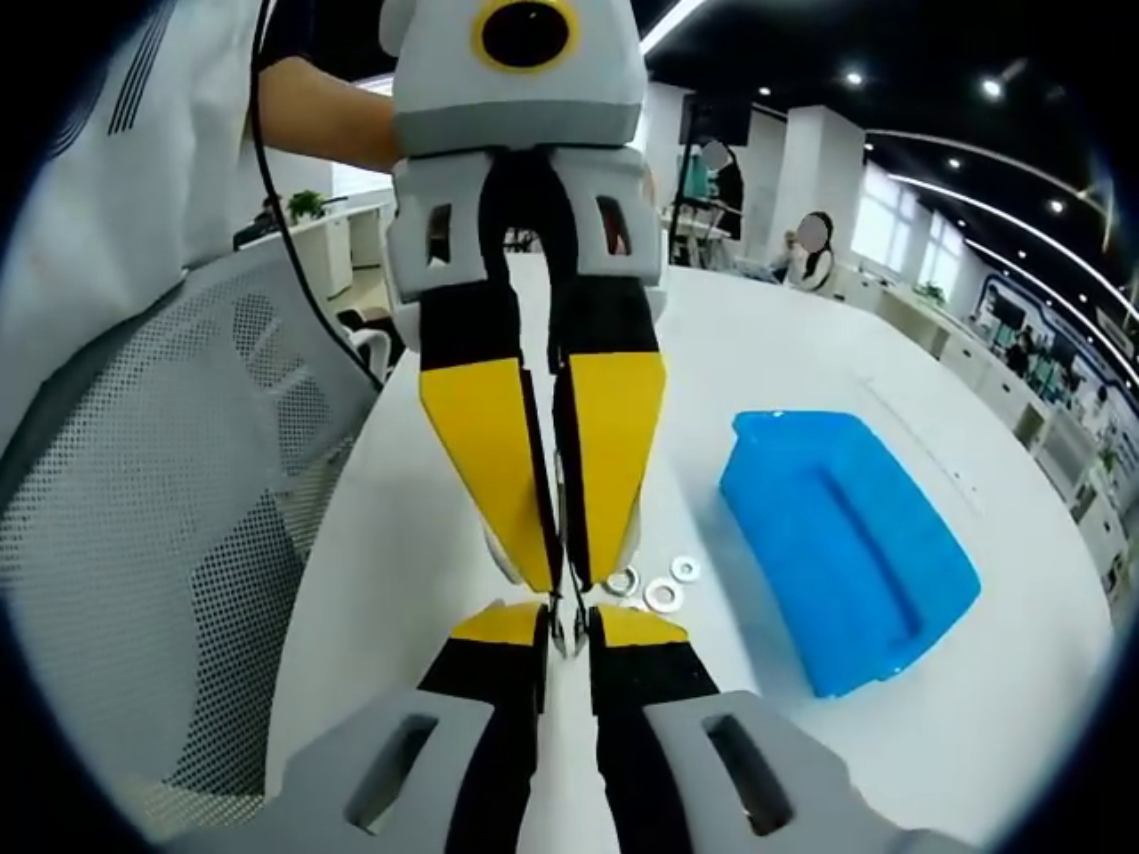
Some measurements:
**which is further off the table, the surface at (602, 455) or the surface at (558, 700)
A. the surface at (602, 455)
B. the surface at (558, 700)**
A.

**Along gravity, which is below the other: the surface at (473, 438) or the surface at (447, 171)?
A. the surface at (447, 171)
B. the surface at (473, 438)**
B.

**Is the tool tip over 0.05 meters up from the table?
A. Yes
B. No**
B.

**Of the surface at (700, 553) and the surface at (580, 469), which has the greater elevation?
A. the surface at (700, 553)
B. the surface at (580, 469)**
B.

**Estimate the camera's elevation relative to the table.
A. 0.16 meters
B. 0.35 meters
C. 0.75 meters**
A.

